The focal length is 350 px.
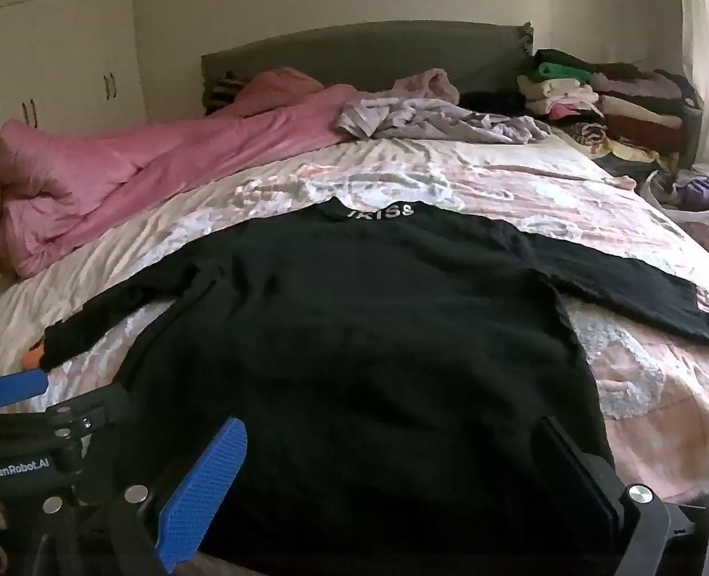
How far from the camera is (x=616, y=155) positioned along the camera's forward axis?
1.24 m

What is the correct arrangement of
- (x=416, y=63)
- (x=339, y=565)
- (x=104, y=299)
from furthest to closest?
(x=416, y=63) → (x=104, y=299) → (x=339, y=565)

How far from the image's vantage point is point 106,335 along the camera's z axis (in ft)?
1.09

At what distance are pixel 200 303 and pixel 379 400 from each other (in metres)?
0.22

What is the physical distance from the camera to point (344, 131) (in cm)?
108.2

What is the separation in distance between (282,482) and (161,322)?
0.704 ft

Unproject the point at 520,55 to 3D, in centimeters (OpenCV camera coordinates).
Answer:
(93.5, -143.8, 158.8)

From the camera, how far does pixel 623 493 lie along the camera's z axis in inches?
2.05

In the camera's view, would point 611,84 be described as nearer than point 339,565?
No

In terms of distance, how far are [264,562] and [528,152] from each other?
1.07 m

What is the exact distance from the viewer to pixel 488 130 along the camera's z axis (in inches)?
37.32

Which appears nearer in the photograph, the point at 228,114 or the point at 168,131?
the point at 168,131

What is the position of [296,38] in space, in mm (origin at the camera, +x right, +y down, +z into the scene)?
(-404, -1589, 1786)

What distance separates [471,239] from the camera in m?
0.41

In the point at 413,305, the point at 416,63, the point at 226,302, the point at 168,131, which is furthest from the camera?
the point at 416,63

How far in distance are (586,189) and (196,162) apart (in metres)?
1.00

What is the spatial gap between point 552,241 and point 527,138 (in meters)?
0.76

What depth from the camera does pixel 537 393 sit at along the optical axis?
21.3 cm

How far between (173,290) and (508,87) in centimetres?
210.7

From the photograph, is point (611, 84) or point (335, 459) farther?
point (611, 84)

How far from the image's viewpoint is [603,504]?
52 mm

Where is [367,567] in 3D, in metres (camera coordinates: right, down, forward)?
(0.003, 0.158, 0.153)

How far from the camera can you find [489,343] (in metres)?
0.26
